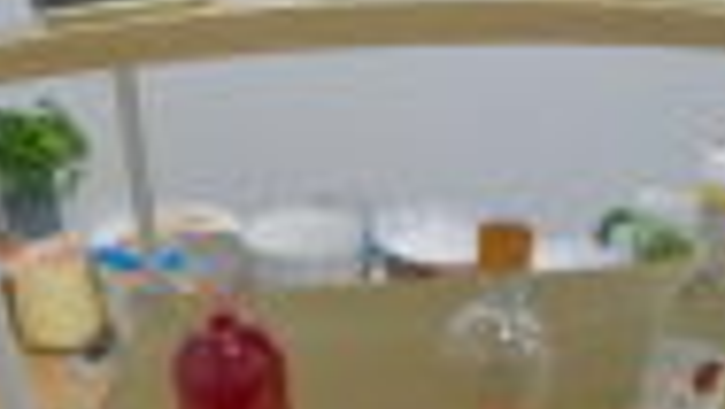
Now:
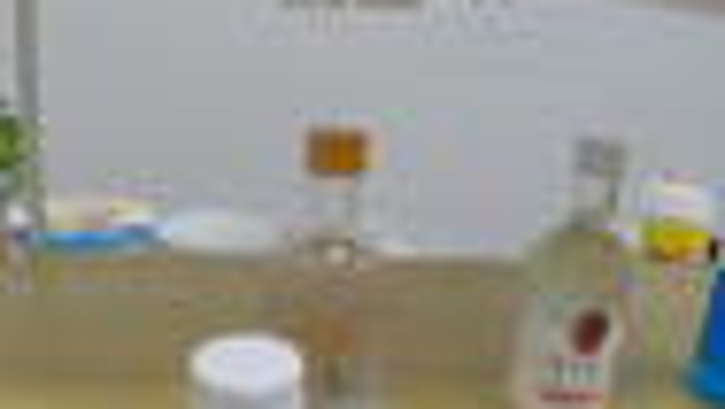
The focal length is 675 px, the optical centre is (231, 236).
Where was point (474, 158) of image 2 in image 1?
[517, 111]
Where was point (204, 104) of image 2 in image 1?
[245, 79]
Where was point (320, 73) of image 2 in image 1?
hidden
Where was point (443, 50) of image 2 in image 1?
hidden
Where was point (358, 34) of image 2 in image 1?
out of view
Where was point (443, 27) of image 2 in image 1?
out of view
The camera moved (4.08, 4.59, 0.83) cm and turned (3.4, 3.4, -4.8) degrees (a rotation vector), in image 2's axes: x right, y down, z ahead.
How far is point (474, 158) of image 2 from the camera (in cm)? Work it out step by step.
Same point in image 1: (517, 111)
Lens distortion: too large to triangulate
Estimated depth ≈ 199.3 cm
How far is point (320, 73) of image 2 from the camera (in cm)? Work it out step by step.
Same point in image 1: hidden, so can't triangulate
Estimated depth ≈ 194.3 cm
